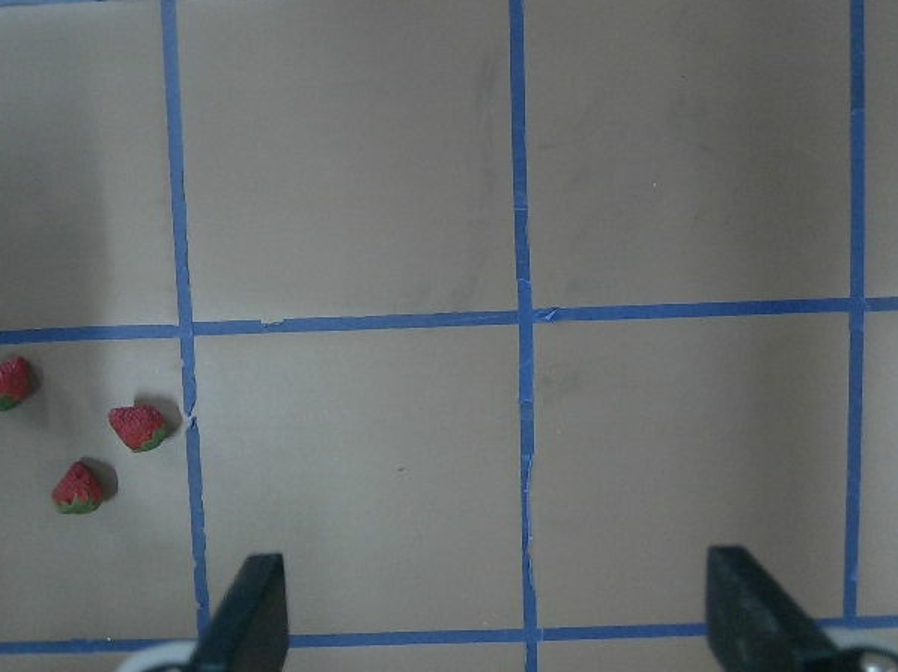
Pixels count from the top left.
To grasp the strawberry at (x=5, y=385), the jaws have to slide left.
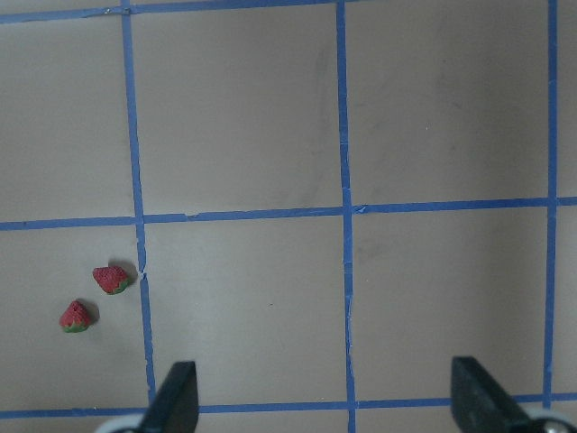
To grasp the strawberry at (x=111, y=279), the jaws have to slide left.
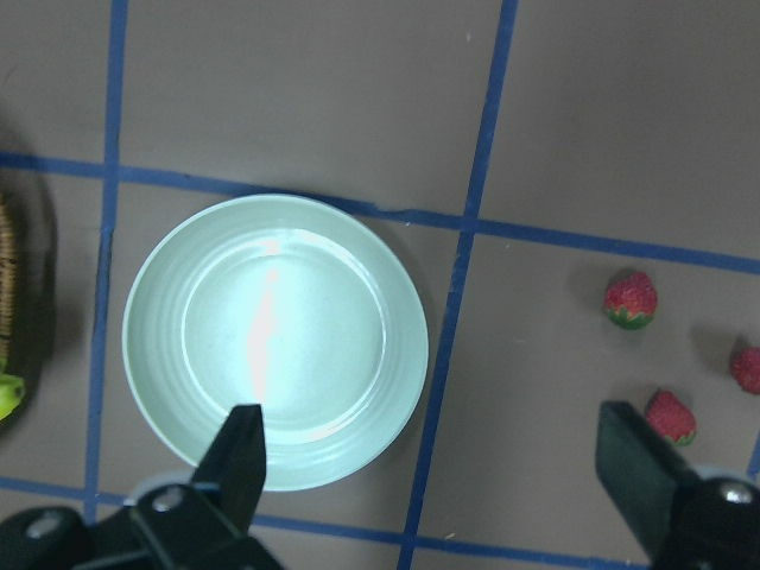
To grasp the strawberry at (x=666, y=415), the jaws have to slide right.
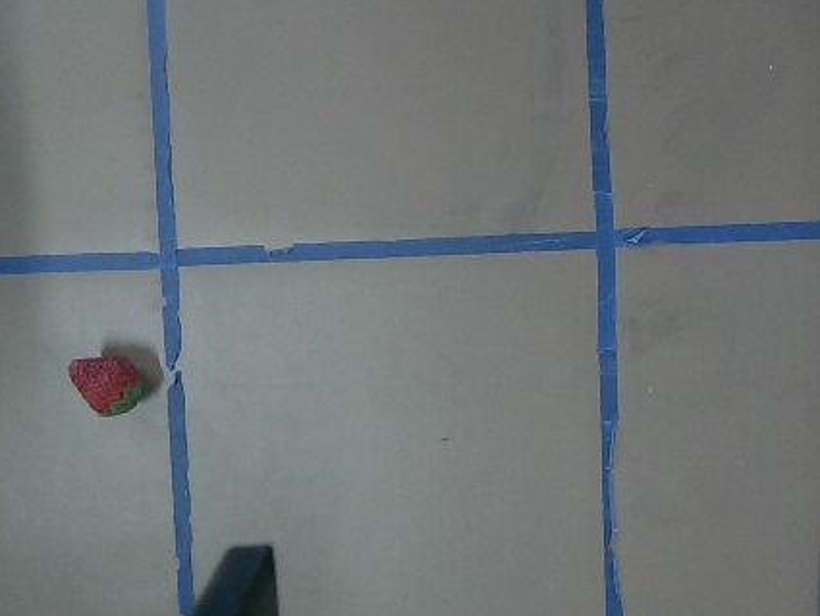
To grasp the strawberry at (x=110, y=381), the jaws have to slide left.
